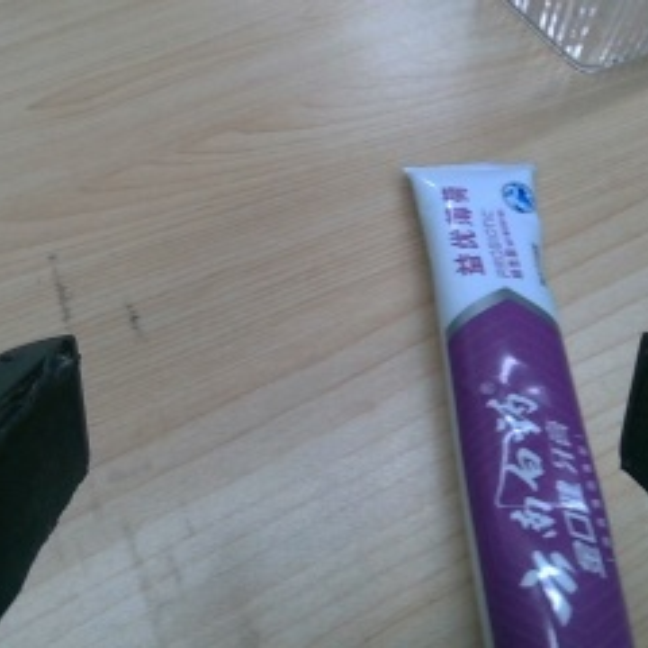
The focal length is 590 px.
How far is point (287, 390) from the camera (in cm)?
17.7
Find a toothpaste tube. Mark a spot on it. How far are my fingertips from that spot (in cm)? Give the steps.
Where the fingertips would meet: at (342, 357), depth ≈ 11.2 cm
Toothpaste tube: at (549, 589), depth ≈ 12.6 cm
Ahead = object depth - fingertip depth = 12.6 - 11.2 = 1.4 cm
Right of the fingertips ≈ 4.6 cm
Down from the fingertips ≈ 5.1 cm
Straight-line distance = √(ahead² + right² + down²) = √(1.4² + 4.6² + 5.1²) = 7.0 cm
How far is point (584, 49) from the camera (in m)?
0.23
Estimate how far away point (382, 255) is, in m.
0.20
